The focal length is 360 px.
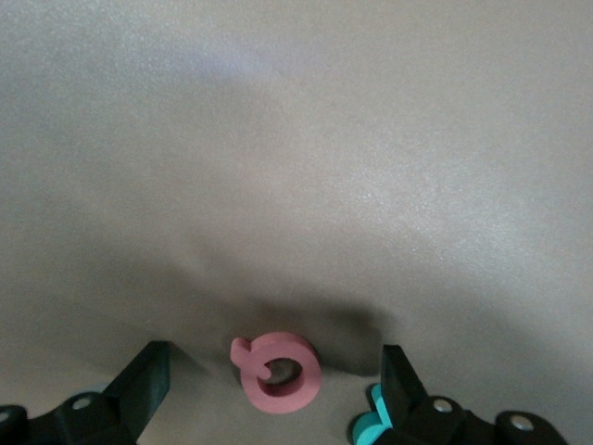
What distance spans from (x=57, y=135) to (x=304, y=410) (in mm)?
143

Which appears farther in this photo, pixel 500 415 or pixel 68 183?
pixel 68 183

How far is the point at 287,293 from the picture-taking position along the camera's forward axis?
0.142 metres

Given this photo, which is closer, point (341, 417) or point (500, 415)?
point (500, 415)

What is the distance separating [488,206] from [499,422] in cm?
7.9

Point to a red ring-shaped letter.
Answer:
[278, 372]

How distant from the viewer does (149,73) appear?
0.399 ft

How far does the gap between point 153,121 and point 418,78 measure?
96mm

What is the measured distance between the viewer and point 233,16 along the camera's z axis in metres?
0.120

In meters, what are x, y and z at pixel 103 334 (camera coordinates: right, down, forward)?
(-0.076, 0.042, 0.138)

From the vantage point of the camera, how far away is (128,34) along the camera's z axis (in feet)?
0.389

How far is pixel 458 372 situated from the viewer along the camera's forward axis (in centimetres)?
15.6

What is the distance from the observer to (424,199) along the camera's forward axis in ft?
0.457

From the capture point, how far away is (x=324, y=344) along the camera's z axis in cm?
14.8

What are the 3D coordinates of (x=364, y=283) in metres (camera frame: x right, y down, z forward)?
(0.026, 0.023, 0.144)

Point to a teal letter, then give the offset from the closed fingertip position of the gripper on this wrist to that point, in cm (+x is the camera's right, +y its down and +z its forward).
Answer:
[368,428], offset (3.9, 2.3, -1.4)

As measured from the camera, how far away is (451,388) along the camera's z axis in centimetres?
15.8

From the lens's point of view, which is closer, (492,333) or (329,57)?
(329,57)

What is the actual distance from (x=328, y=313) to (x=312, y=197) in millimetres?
48
